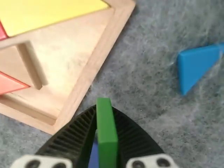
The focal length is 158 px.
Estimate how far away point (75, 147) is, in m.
0.084
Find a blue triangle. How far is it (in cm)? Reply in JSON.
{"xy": [194, 68], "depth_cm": 12.0}
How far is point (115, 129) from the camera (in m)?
0.096
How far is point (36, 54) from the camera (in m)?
0.120
